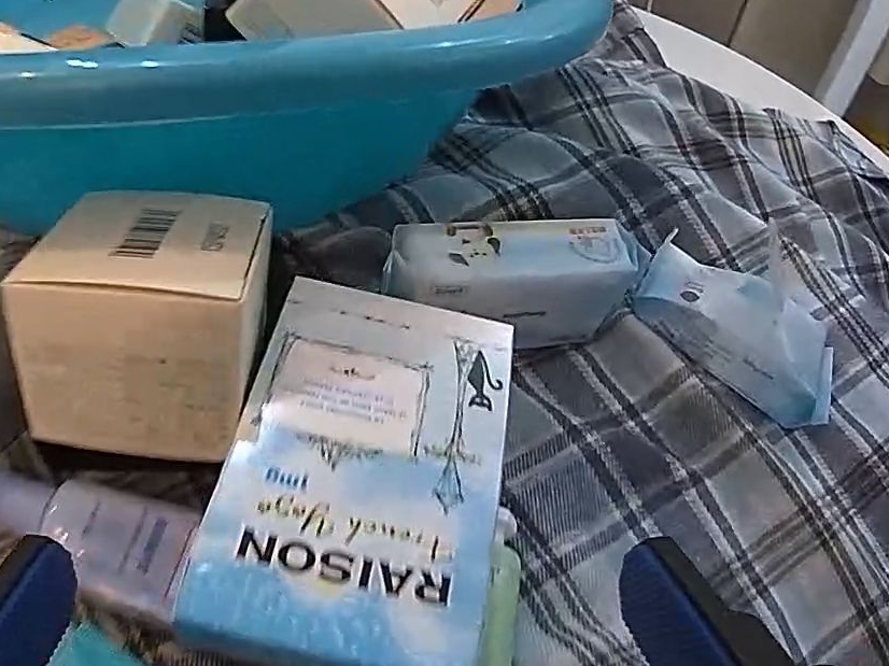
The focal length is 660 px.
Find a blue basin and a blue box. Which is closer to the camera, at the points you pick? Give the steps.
Blue basin: pixel (363, 121), depth ≈ 17.4 cm
Blue box: pixel (339, 563), depth ≈ 11.6 cm
Comparison: 11.6 < 17.4
Closer to the camera: blue box
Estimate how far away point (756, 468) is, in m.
0.182
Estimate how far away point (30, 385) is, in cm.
13.3
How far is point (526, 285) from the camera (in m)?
0.181
